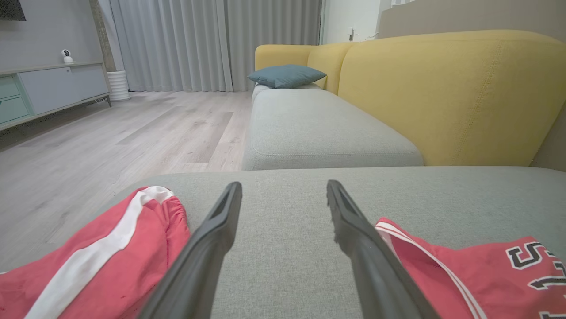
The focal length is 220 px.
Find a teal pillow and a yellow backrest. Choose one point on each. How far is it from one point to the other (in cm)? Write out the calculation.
Teal pillow: pixel (292, 75), depth ~ 162.0 cm
Yellow backrest: pixel (464, 89), depth ~ 56.9 cm
Offset in the image plane ~ 64.6 cm
Depth offset = 162.0 - 56.9 = 105.1 cm
Straight-line distance = sqrt(offset in the image plane**2 + depth offset**2) = sqrt(64.6**2 + 105.1**2) = 123.4 cm
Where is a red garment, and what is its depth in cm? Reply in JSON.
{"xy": [93, 280], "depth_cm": 17.9}
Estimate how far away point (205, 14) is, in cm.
307.1
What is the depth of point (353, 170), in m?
0.461
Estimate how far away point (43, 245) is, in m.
0.708
